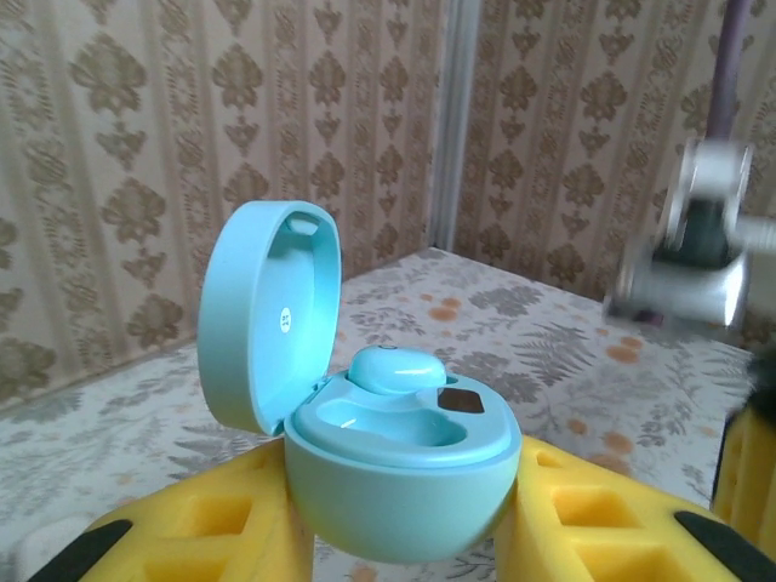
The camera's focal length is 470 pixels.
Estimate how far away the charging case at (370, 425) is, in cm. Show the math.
Real size ≈ 5.5 cm
Opposite edges: (211, 257), (479, 541)
Size in the image = √((479 − 211)² + (541 − 257)²) = 390 px
Depth = focal length × real size ÷ size in the image = 470 × 5.5 ÷ 390 = 6.6 cm
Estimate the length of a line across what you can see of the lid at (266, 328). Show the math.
Real size ≈ 3.6 cm
Opposite edges: (255, 430), (281, 201)
Size in the image = √((281 − 255)² + (430 − 201)²) = 230 px
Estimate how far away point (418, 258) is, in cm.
86.0
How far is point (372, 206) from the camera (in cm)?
80.9
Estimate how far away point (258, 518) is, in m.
0.061
